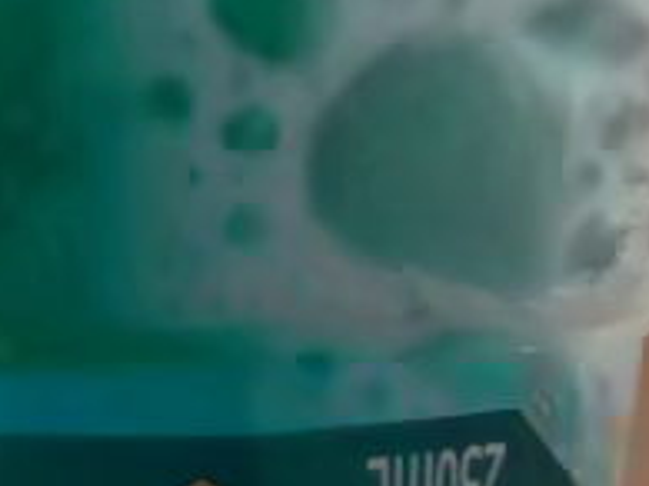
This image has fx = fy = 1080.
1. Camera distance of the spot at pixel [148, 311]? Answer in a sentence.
The camera is 6.3 centimetres from the spot at pixel [148, 311].
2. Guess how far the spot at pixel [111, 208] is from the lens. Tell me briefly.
6.2 centimetres or so.
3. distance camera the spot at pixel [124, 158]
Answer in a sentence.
I'd estimate 6.2 centimetres.
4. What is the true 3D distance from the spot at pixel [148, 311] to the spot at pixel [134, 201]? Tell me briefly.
Somewhere around 0.6 centimetres.
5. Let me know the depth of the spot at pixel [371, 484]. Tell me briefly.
Looks like 6.1 centimetres.
